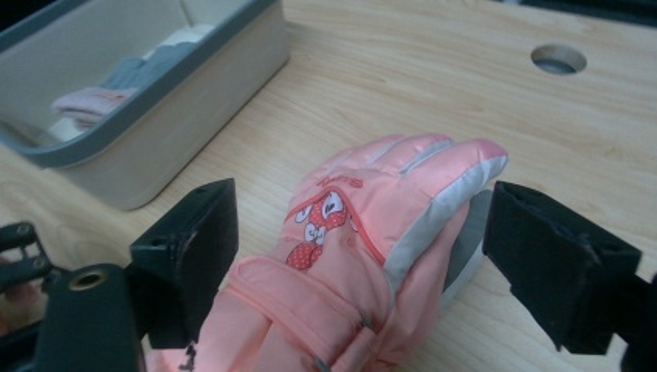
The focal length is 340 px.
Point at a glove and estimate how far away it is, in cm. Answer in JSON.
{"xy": [364, 256], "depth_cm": 15.0}
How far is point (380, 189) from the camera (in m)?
0.165
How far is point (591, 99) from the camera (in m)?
0.300
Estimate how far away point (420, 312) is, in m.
0.159
